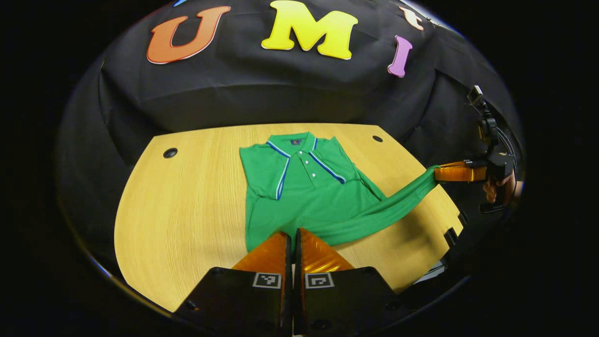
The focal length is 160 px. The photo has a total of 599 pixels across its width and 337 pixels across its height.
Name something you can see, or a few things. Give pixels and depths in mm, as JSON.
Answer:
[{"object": "pale wooden worktop", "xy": [179, 209], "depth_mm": 262}, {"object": "collar", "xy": [292, 141], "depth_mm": 513}, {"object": "green polo shirt", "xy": [303, 185], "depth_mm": 373}]

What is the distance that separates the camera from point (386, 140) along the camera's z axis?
653 millimetres

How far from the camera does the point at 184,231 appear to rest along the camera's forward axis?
0.228 m

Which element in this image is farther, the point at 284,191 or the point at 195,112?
the point at 195,112

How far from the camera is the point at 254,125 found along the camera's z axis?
591 mm

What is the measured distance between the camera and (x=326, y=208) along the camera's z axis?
1.074ft

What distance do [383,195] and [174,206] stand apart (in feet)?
1.682

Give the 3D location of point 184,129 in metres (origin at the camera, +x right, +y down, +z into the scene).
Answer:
(-0.461, -0.179, 0.490)

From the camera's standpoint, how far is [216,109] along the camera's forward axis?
49.0cm

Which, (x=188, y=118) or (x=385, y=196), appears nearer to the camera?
(x=385, y=196)

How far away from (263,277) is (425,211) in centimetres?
50.4

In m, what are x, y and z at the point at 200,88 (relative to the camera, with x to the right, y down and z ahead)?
(-0.346, -0.320, 0.401)

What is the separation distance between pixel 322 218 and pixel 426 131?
0.811 meters

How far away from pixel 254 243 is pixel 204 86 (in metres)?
0.562

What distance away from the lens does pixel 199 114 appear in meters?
0.476

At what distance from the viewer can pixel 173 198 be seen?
10.91 inches

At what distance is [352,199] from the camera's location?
13.95 inches

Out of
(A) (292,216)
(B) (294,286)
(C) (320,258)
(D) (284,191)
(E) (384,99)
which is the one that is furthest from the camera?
(E) (384,99)
